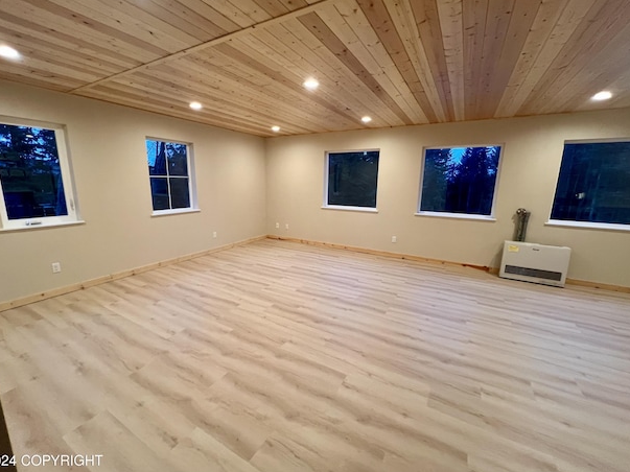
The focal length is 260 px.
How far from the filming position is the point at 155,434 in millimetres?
1459

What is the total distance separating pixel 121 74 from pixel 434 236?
4794mm

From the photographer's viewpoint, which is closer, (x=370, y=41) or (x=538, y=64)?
(x=370, y=41)

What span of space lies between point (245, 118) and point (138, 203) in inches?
80.7

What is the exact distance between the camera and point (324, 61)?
216 cm

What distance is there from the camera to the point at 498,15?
1586 mm

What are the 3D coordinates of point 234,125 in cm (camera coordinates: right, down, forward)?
(-146, -199, 469)

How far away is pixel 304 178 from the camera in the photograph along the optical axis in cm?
571

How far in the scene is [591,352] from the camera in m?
2.33

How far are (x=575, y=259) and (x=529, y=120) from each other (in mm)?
2088

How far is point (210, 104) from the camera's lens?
3384 millimetres

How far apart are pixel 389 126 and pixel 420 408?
436 centimetres

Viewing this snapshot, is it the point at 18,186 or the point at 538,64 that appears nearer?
the point at 538,64

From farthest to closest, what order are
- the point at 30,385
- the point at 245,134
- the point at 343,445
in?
the point at 245,134 > the point at 30,385 > the point at 343,445

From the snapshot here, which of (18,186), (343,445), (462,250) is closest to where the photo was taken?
(343,445)

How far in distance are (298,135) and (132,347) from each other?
474 centimetres

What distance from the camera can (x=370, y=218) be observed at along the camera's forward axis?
5.21 m

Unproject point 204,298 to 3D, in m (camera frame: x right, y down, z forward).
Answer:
(-1.32, 0.73, 3.12)

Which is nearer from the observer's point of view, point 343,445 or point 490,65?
point 343,445

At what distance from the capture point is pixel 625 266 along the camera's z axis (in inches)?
143

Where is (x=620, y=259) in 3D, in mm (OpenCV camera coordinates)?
(4071, 307, 3650)

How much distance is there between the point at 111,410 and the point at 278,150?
5.25 metres

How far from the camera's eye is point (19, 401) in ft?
5.33
